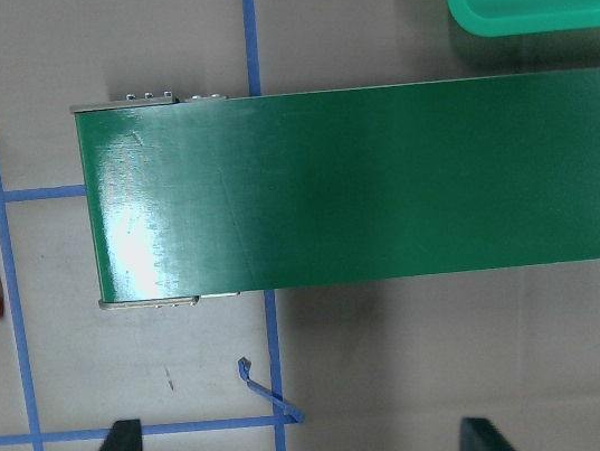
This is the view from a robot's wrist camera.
Q: If this image were displayed mirrored, would the part of the green tray at pixel 495,1 show up on the left or right half?
A: left
Q: If I push the green tray at pixel 495,1 from its left side, will it move toward the centre or away from the centre of the photo?
A: away from the centre
